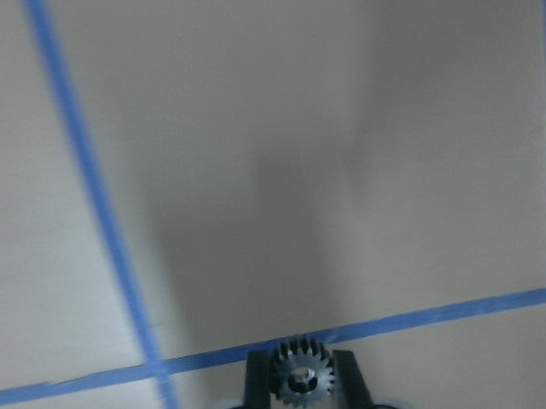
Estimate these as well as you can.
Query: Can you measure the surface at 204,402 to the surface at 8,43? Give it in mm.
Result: 221
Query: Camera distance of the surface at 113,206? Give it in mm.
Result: 239
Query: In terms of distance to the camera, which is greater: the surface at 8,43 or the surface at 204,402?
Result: surface at 204,402
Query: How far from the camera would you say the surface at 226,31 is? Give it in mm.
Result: 222
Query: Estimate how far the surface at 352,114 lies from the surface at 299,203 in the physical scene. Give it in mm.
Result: 53
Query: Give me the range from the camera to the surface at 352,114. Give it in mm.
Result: 234
